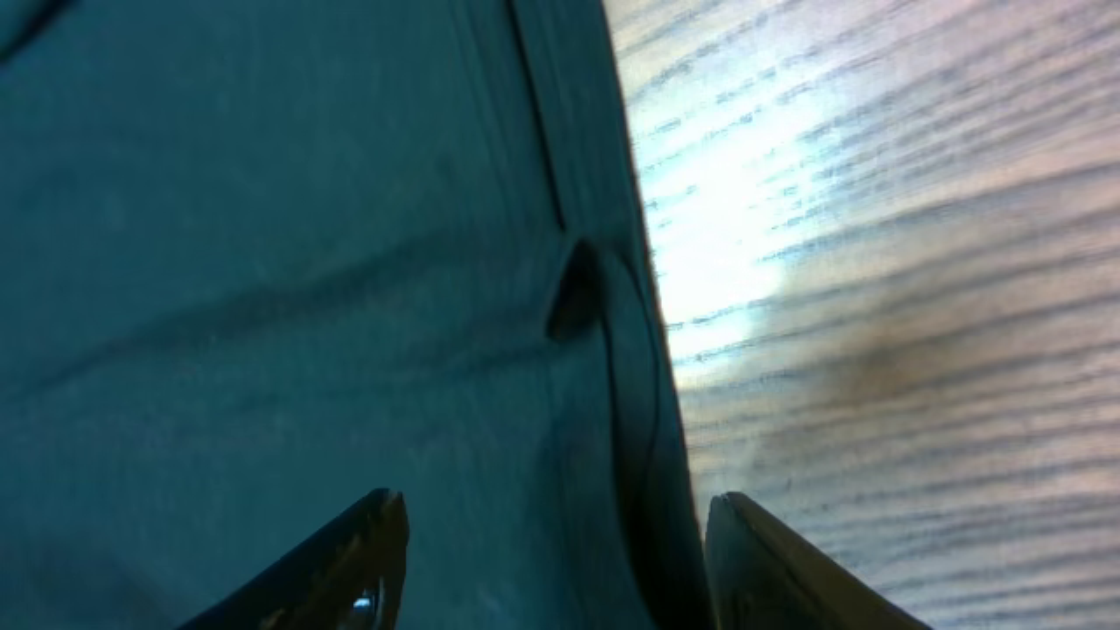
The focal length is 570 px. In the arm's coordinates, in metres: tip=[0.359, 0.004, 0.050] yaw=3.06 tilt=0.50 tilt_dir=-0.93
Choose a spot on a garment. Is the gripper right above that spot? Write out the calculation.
Garment: pixel (328, 312)
Going straight down, the gripper lands at: (632, 430)
Error right in the picture ≈ -0.103 m
Error up in the picture ≈ 0.029 m
Picture right, in the arm's axes = (cos(yaw), sin(yaw)) = (cos(3.06), sin(3.06)) = (-0.997, 0.082)
Picture up, in the arm's axes = (-sin(yaw), cos(yaw)) = (-0.082, -0.997)
Move = error right * picture right + error up * picture up = -0.103 * (-0.997, 0.082) + 0.029 * (-0.082, -0.997) = (0.100, -0.037) m
Target = tip + move = (0.359, 0.004) + (0.100, -0.037) = (0.459, -0.033) m
Distance to move = sqrt(0.100^2 + (-0.037)^2) = 0.107 m
Lined up (within 0.02 m)? 0.107 >= 0.02, so no
